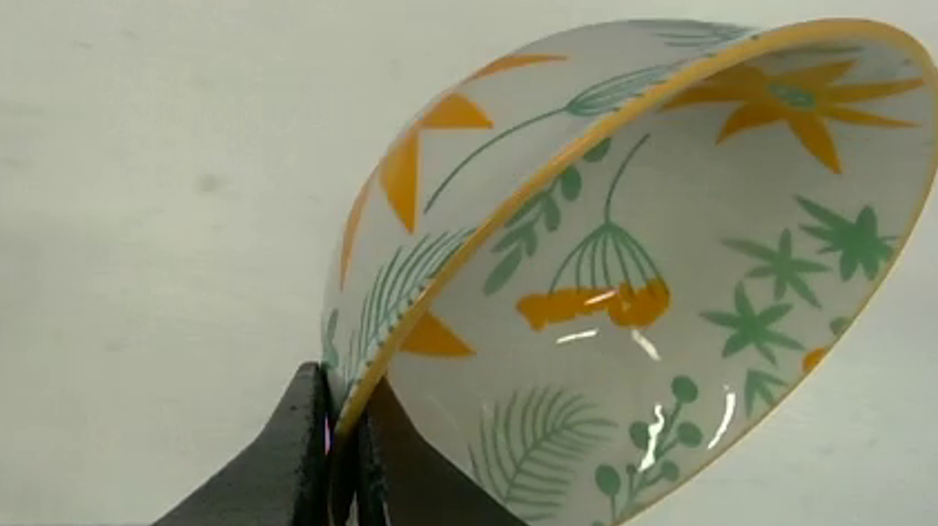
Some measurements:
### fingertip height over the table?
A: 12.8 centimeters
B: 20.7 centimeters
B

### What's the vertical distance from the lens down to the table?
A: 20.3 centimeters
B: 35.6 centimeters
B

